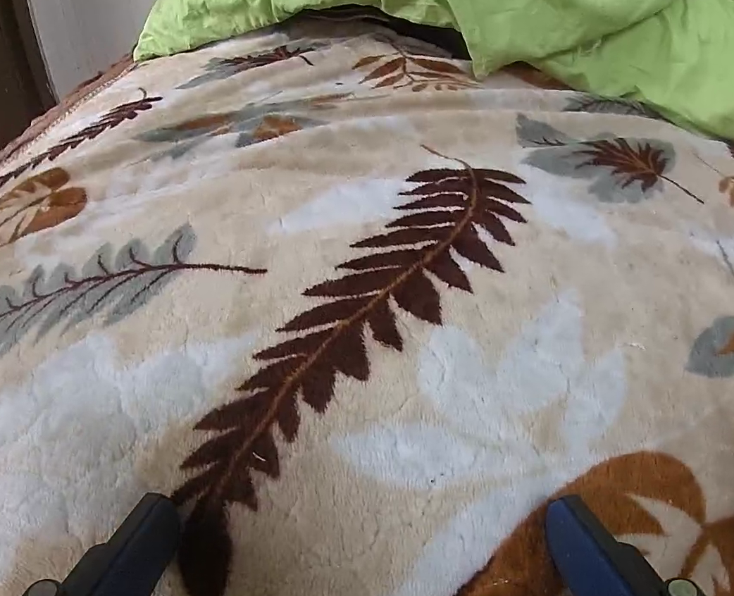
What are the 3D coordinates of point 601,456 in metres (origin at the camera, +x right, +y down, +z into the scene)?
(0.072, 0.045, 0.111)

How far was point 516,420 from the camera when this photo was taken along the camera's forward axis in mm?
120

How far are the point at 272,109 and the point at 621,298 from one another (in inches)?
10.32

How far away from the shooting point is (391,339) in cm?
14.2

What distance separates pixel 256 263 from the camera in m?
0.17

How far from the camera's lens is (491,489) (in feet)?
0.34

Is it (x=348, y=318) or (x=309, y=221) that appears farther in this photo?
(x=309, y=221)

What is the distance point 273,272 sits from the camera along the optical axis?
16.5 centimetres

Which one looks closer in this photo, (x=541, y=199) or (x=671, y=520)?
(x=671, y=520)

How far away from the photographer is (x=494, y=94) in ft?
1.08

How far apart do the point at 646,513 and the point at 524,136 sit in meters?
0.25

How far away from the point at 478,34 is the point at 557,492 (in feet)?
1.33

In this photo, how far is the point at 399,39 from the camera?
0.43 meters

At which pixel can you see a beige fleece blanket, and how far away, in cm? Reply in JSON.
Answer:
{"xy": [365, 339], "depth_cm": 14.2}

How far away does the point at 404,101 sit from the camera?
0.998 feet

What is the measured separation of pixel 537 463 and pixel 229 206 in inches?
6.73

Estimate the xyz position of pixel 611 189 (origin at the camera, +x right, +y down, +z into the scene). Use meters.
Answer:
(0.149, -0.072, 0.232)
